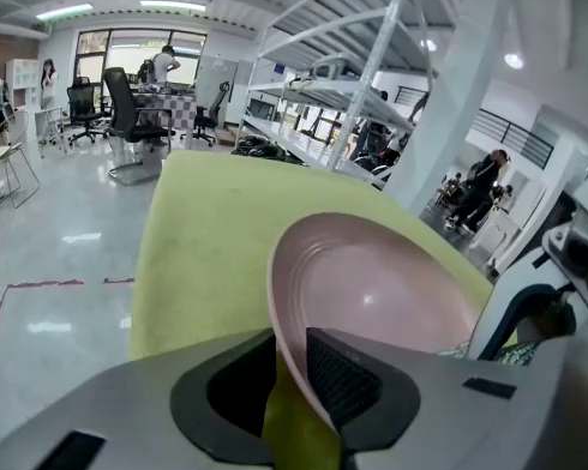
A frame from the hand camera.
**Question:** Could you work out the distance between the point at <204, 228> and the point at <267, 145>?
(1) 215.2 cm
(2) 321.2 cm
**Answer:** 1

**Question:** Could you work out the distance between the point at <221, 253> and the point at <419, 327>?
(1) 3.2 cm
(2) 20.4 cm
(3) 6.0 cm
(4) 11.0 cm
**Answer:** 2

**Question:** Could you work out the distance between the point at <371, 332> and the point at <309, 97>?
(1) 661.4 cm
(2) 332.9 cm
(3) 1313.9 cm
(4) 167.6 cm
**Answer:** 4

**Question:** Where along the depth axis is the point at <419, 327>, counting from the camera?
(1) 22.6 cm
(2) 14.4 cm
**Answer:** 2

